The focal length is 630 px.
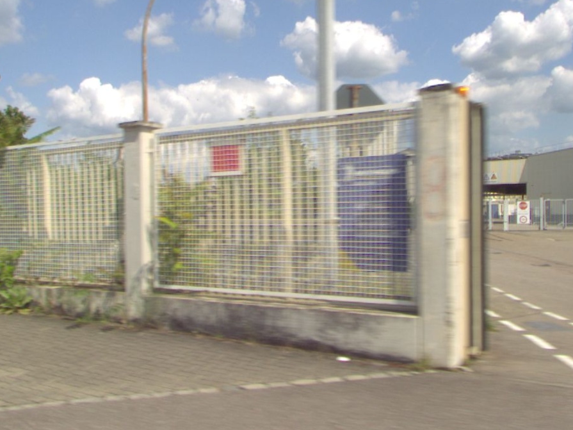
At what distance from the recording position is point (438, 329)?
19.1 ft

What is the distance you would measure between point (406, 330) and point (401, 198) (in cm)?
132

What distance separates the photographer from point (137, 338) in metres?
7.11

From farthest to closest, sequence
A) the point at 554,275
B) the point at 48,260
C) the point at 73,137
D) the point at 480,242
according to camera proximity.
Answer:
the point at 554,275, the point at 48,260, the point at 73,137, the point at 480,242

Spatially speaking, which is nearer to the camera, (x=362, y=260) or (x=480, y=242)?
(x=480, y=242)

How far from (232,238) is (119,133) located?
2.12 metres

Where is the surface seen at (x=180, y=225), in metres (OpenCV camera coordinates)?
(-1.29, 0.12, 7.66)

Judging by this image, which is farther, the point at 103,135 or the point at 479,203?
the point at 103,135

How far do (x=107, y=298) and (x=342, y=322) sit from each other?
133 inches

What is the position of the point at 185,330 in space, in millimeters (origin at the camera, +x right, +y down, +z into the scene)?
(-1190, 1308, 7354)

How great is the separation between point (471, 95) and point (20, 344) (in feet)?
18.0

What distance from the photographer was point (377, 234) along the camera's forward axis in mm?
6762

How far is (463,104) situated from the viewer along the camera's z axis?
6019 mm

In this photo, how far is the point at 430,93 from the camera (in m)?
5.85

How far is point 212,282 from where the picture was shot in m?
7.69

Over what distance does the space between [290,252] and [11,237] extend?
15.5 feet

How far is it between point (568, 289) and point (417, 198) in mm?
8436

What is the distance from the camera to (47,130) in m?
9.60

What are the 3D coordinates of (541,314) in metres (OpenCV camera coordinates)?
(3.79, 1.43, 9.43)

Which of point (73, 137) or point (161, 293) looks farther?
point (73, 137)

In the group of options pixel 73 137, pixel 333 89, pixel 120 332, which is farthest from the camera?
pixel 73 137

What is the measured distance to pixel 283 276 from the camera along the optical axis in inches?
303

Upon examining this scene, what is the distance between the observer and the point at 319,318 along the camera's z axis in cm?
646
